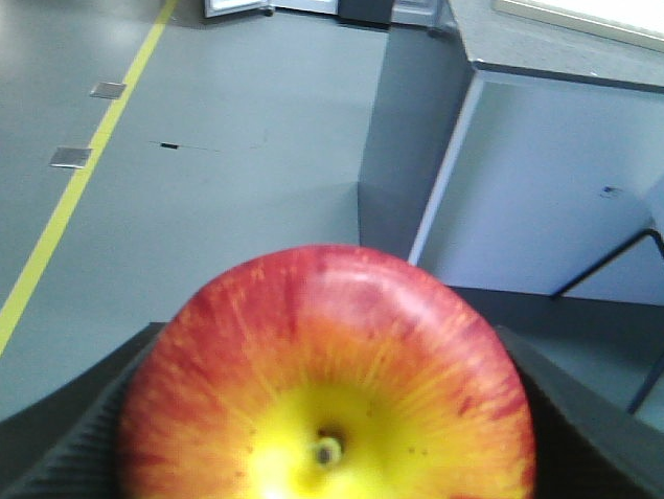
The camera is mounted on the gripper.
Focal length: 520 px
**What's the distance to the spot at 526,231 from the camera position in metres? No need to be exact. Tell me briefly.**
Approximately 1.4 m.

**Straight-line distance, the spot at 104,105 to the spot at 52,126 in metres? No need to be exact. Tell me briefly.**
Straight line: 0.2 m.

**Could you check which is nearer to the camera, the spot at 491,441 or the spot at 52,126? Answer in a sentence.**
The spot at 491,441 is nearer the lens.

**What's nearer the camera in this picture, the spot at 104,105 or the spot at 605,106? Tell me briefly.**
The spot at 605,106, I think.

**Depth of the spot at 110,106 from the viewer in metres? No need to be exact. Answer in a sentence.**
The camera is 2.1 m from the spot at 110,106.

